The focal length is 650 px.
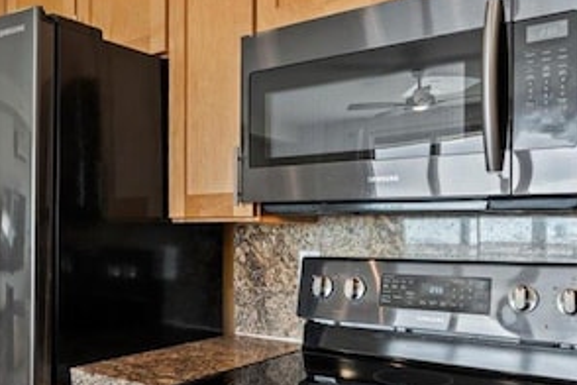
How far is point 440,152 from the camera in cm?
137

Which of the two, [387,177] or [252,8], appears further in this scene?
[252,8]

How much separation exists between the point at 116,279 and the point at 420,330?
80cm

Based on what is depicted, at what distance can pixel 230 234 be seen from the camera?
2096mm

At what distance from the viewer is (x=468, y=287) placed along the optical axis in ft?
5.28

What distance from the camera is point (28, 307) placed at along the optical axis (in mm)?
1475

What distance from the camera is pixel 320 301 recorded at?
71.8 inches

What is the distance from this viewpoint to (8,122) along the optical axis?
1.54m

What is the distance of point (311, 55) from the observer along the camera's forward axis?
1563mm

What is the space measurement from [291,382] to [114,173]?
0.71 metres

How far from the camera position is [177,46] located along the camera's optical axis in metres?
1.84

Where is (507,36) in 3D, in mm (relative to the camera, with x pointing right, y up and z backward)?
(415, 297, -1297)

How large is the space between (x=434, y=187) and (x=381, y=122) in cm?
19

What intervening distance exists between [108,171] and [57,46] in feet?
1.11

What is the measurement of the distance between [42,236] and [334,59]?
2.63ft

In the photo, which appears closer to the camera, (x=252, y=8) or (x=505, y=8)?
(x=505, y=8)

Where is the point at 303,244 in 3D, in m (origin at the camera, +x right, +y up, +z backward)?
(0.04, -0.16, -1.94)

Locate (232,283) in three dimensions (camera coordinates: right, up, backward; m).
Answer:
(-0.18, -0.30, -2.07)

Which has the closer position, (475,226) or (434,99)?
(434,99)

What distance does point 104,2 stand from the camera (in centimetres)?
202
